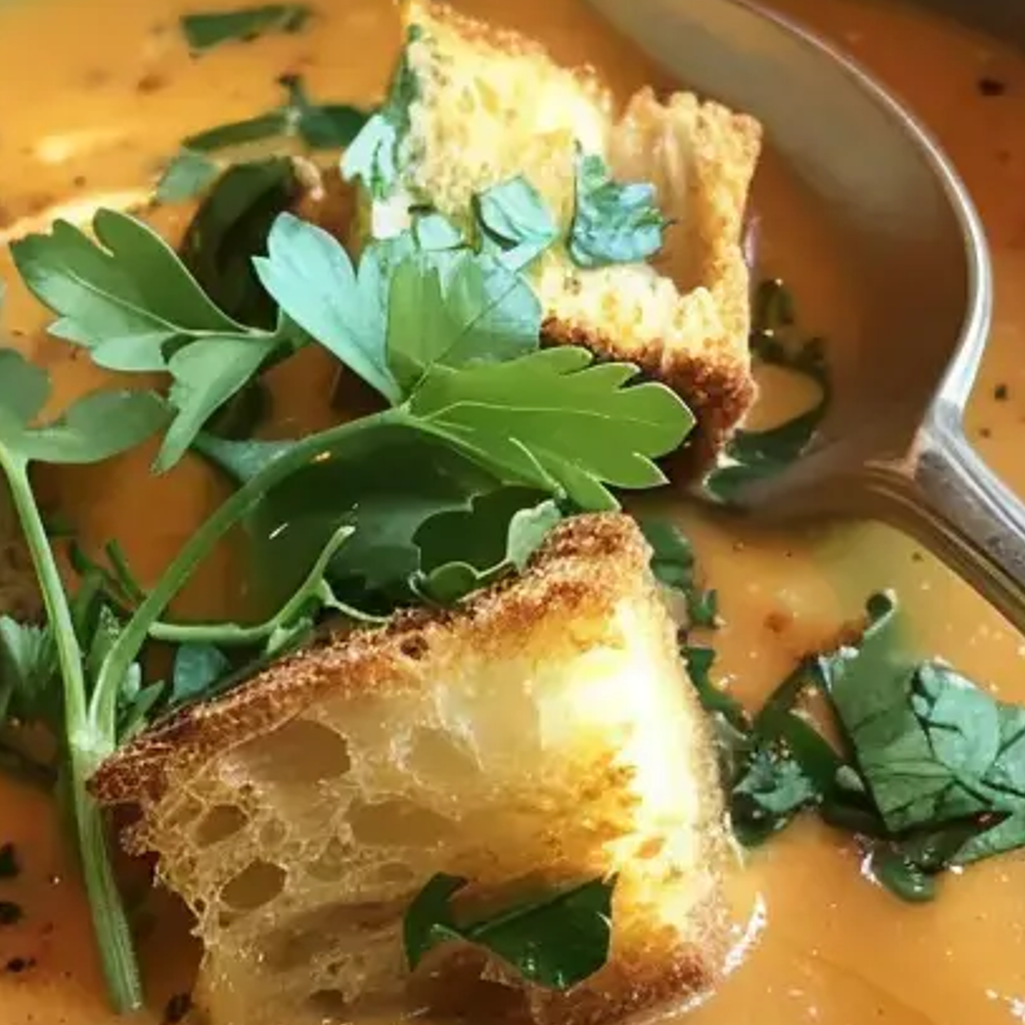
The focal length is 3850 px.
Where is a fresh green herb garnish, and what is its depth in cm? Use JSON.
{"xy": [202, 368], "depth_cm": 25.2}
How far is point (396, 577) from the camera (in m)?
0.249
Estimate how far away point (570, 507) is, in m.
0.250
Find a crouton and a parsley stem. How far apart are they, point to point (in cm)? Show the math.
Crouton: pixel (447, 792), depth ≈ 24.0 cm
Parsley stem: pixel (81, 754), depth ≈ 24.4 cm
Gap in the image plane ≈ 2.3 cm
Depth gap = 24.4 - 24.0 = 0.4 cm
Distance = sqrt(gap in the image plane^2 + depth gap^2) = sqrt(2.3^2 + 0.4^2) = 2.3 cm
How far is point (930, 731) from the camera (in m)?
0.253
